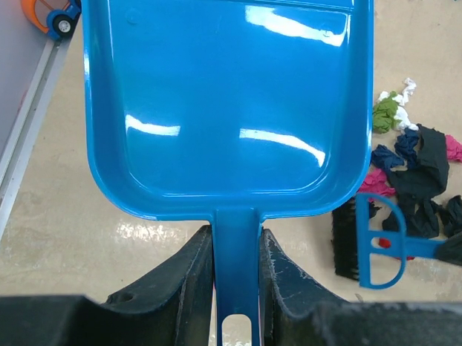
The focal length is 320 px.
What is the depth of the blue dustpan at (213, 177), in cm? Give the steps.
Actual size ≈ 10.8 cm
Edge pixels: (94, 177), (363, 177)
Size in the image = 363 − 94 = 269 px
Depth = focal length × actual size ÷ size in the image = 320 × 10.8 ÷ 269 = 12.8 cm
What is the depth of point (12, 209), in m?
0.374
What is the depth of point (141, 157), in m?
0.141
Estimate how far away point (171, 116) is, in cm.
14.1
